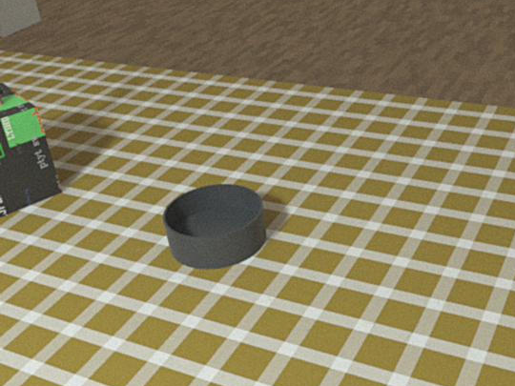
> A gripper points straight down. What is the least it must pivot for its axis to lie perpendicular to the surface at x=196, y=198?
89°.
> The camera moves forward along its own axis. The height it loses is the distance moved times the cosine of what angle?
59°.
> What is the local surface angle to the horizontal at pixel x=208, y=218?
0°.
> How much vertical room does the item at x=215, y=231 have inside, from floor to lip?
1.8 cm.
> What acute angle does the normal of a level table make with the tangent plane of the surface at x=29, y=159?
0°.
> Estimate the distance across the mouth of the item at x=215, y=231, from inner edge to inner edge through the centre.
6.3 cm.
